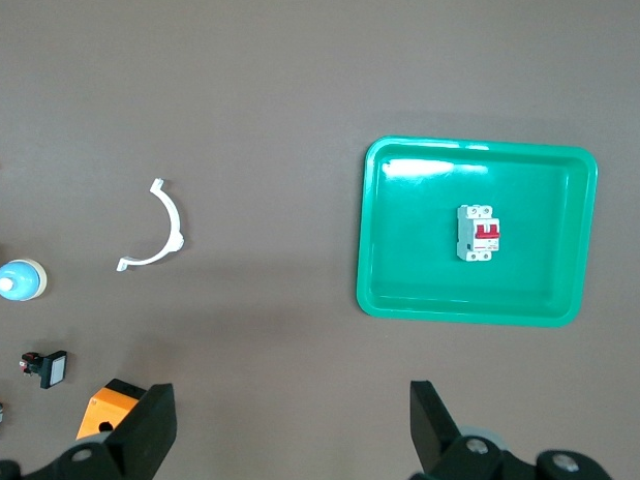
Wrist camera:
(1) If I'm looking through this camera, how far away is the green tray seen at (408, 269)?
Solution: 24.0 inches from the camera.
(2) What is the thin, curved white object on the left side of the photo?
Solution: A curved white plastic piece, like a handle
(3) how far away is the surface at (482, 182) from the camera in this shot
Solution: Roughly 23.4 inches from the viewpoint.
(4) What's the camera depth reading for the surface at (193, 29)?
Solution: I'd say 22.7 inches.
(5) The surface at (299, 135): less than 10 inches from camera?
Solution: No.
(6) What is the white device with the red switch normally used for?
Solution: Cutting off electrical current during a fault
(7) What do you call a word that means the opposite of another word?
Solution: An antonym
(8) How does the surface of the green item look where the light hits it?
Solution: It is smooth and glossy, with bright white reflections near the top edge.
